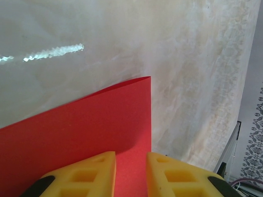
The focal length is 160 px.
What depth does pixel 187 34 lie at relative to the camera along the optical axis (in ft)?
0.454

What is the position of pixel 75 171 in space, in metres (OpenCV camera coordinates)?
(-0.024, 0.031, 0.068)

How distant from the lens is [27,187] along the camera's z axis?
64mm

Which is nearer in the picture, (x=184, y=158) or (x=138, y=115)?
(x=138, y=115)

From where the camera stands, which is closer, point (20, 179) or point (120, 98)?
point (20, 179)

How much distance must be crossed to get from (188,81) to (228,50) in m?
0.149

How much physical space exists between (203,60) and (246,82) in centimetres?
46.8

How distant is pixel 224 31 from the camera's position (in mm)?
217

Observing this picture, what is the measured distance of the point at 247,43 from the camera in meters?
0.373

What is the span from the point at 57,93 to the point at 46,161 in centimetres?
2.8

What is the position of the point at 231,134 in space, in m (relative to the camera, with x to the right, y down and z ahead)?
(0.323, 0.117, 0.526)

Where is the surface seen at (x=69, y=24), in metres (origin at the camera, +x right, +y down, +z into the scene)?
(-0.024, -0.029, 0.063)

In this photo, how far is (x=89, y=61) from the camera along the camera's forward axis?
0.240ft

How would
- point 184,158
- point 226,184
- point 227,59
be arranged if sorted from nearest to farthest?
1. point 226,184
2. point 184,158
3. point 227,59

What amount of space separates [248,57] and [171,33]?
1.346ft

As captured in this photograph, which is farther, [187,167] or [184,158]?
[184,158]

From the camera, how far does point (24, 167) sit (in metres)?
0.061

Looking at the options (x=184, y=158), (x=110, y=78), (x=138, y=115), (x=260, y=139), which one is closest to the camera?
(x=110, y=78)

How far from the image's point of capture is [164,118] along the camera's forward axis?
138 millimetres

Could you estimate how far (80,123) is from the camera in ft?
0.243

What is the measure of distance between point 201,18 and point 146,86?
10.1 centimetres

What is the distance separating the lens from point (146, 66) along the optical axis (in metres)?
0.106

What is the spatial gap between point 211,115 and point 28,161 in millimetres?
256
